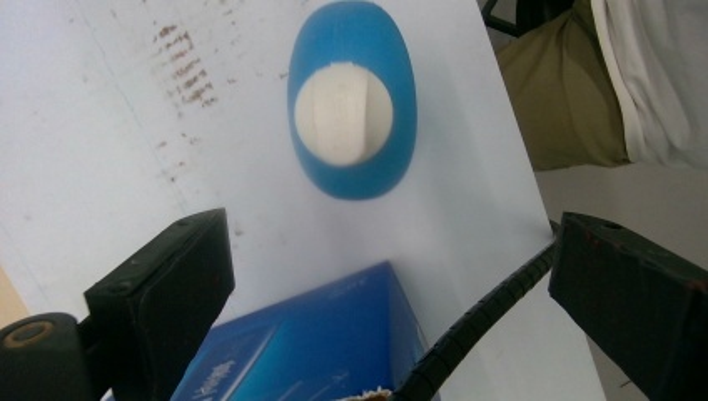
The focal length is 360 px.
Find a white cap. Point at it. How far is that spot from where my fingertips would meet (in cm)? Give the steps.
Where the fingertips would meet: at (385, 225), depth ≈ 11.4 cm
White cap: at (343, 104), depth ≈ 11.4 cm
Ahead = object depth − fingertip depth = 11.4 − 11.4 = 0.0 cm
Right of the fingertips ≈ -1.3 cm
Down from the fingertips ≈ -3.8 cm
Total distance = √(ahead² + right² + down²) = √(0.0² + (-1.3)² + (-3.8)²) = 4.0 cm
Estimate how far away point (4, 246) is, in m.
0.353
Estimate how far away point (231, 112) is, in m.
0.315
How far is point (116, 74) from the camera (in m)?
0.316
